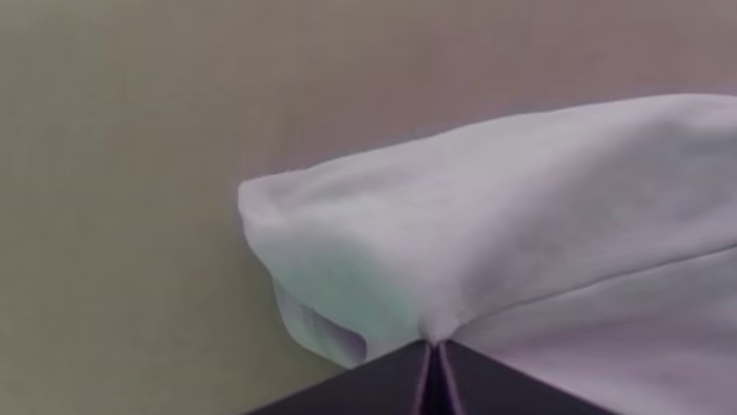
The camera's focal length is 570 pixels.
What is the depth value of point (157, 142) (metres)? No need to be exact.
about 0.19 m
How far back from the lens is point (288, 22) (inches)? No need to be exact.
about 7 in
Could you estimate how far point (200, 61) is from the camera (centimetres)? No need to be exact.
about 19 cm
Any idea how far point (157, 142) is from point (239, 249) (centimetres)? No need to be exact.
about 5 cm
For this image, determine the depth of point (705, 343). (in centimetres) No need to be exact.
about 16 cm
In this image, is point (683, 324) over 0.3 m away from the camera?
no
